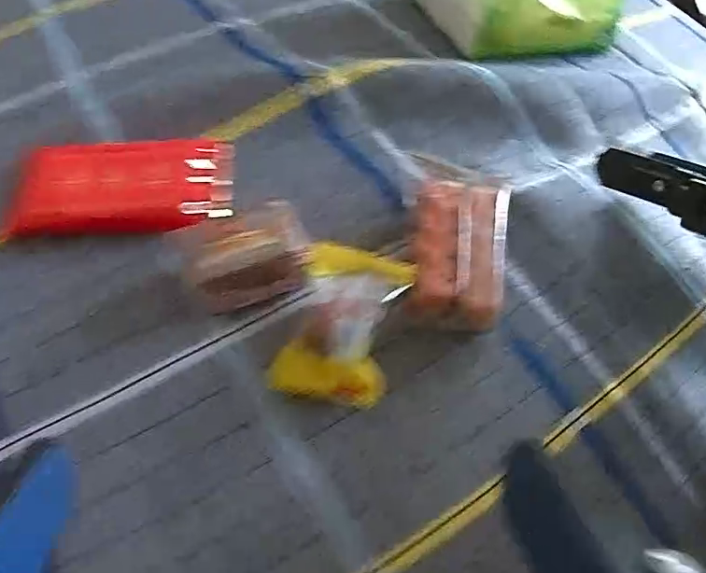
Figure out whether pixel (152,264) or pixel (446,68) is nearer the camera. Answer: Going with pixel (152,264).
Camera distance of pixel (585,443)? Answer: Maybe 221 millimeters.
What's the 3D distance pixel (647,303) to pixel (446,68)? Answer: 178 millimeters
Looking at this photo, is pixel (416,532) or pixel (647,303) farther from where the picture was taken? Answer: Farther: pixel (647,303)
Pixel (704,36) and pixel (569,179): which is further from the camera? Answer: The farther one is pixel (704,36).
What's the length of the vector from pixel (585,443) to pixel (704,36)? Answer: approx 476 millimeters
